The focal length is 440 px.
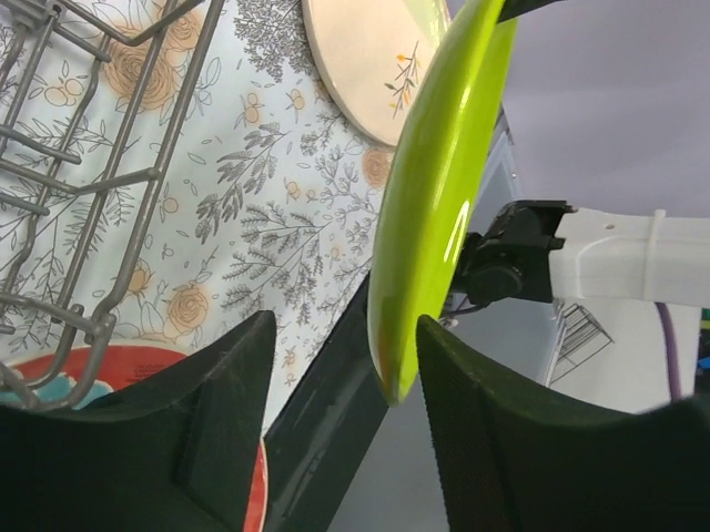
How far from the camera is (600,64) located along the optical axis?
506 millimetres

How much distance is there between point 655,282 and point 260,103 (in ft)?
1.018

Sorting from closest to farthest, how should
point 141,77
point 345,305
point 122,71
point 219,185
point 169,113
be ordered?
point 141,77
point 122,71
point 169,113
point 219,185
point 345,305

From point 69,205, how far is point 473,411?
224mm

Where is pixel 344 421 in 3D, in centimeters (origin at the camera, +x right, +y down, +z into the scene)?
(-0.2, 13.7, 39.1)

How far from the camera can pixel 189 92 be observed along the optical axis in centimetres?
16.3

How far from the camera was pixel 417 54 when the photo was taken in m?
0.434

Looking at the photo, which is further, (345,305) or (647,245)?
(345,305)

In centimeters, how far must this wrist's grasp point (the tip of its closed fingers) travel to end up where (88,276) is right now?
15.7

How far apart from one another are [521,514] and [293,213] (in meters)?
0.289

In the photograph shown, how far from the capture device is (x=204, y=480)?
82mm

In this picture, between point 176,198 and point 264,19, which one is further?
point 264,19

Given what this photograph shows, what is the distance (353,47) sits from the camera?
14.29 inches

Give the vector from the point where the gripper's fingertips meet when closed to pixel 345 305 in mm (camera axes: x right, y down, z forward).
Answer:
(1, 13, 236)

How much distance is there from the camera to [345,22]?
1.164 ft

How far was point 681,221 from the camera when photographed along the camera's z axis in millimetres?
311

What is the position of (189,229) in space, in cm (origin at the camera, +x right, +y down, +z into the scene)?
(-9.8, -2.5, 27.1)

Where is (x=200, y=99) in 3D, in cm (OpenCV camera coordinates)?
(-9.2, -10.7, 27.2)

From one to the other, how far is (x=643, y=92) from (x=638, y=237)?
0.988 feet

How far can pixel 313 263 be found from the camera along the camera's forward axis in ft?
1.160

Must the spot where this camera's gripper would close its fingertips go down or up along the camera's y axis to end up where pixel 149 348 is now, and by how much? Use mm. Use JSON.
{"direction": "down", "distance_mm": 23}

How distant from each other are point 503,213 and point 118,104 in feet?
1.035

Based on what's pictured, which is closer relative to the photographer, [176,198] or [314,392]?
[176,198]

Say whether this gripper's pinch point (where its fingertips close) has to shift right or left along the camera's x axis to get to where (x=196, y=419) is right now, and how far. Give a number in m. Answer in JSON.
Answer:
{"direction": "left", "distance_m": 0.025}

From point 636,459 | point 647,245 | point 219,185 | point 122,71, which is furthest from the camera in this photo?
point 647,245

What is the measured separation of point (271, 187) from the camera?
31.7cm

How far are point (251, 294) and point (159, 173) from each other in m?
0.162
